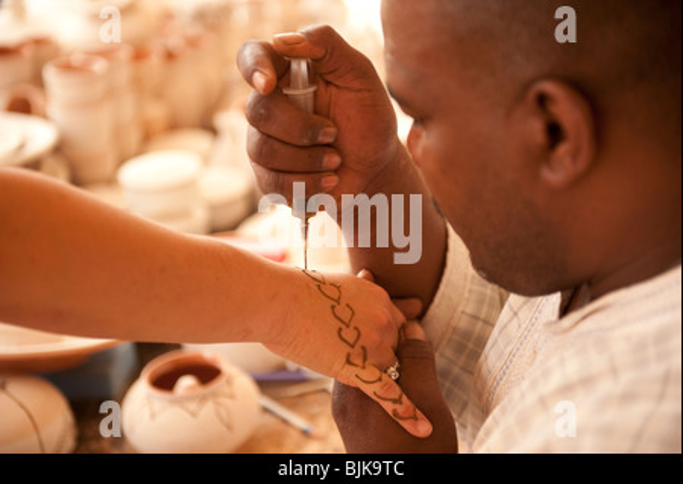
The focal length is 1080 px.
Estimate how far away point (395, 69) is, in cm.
72.1
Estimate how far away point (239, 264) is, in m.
0.784
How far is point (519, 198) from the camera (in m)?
0.697
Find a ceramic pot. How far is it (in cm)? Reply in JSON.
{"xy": [190, 405], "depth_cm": 99.6}
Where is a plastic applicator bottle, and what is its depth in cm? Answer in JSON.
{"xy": [308, 105], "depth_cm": 82.5}
